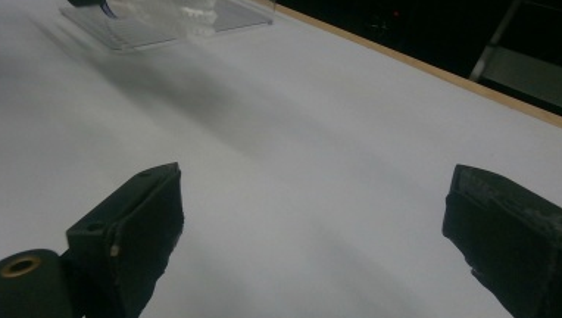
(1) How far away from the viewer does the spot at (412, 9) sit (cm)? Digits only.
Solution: 157.4
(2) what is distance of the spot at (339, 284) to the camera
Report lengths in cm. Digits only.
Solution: 16.9
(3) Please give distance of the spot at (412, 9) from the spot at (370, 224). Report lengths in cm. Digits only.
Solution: 168.0
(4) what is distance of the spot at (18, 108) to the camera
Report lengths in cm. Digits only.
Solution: 25.0
